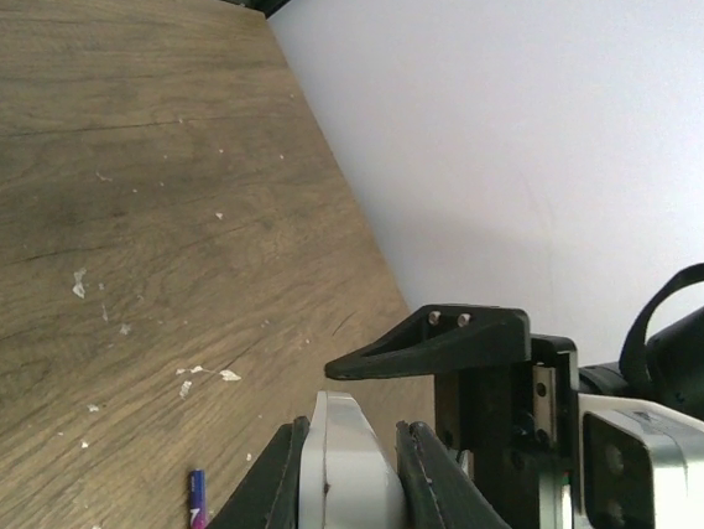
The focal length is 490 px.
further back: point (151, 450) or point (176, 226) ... Point (176, 226).
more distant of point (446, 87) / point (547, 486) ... Point (446, 87).
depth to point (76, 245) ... 0.354 metres.
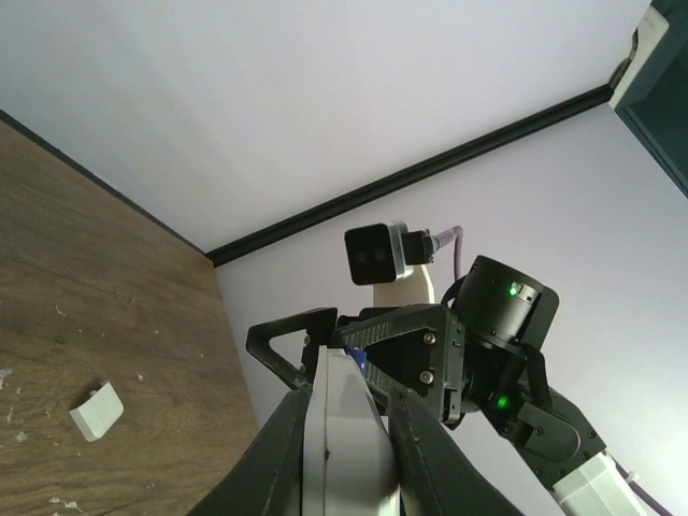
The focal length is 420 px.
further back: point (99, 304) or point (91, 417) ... Point (99, 304).
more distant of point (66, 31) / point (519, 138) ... Point (519, 138).
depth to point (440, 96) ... 0.748 metres.
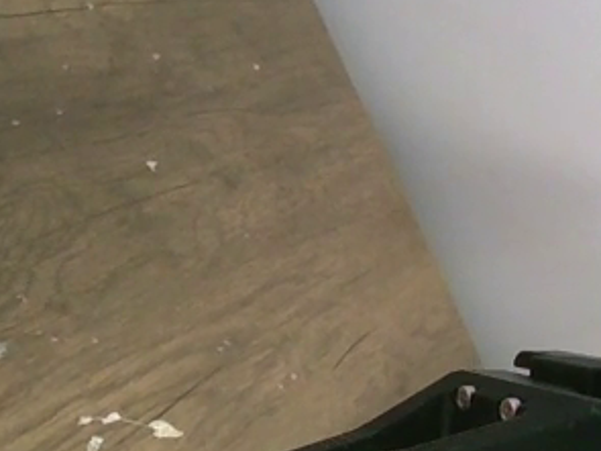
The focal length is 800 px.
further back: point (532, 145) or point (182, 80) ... Point (532, 145).
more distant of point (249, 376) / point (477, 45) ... Point (477, 45).
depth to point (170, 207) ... 0.499 metres.
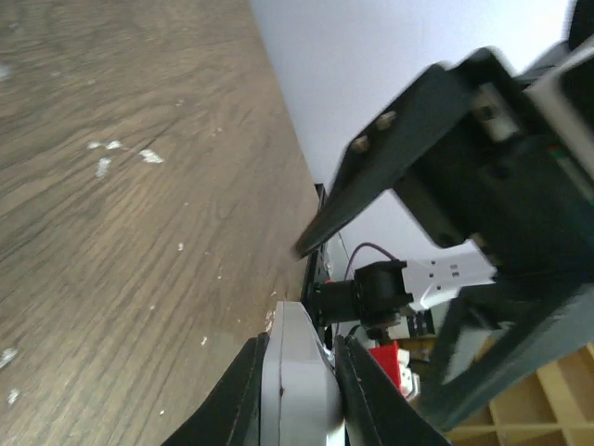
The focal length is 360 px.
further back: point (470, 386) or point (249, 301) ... Point (249, 301).
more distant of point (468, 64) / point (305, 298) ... Point (305, 298).
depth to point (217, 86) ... 0.404 metres.
